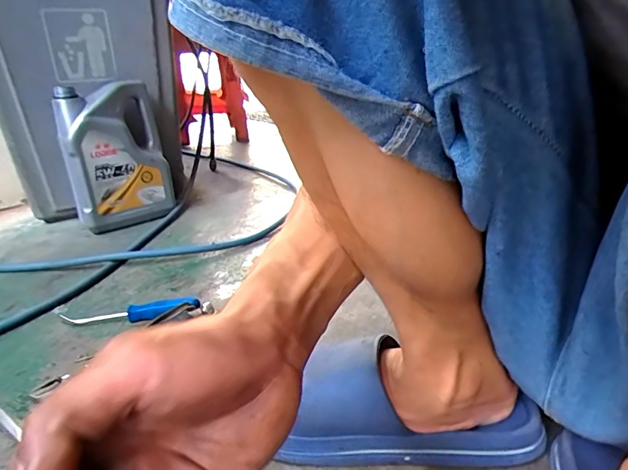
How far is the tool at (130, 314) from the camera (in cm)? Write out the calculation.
Edges: (64, 321), (202, 304)
Real size parallel to the image plane ≈ 20.1 cm
Size in pixels = √((202 − 64)² + (321 − 304)²) = 139 px
Focal length ≈ 440 px
Depth = focal length × real size / size in pixels = 440 × 20.1 / 139 = 63.6 cm
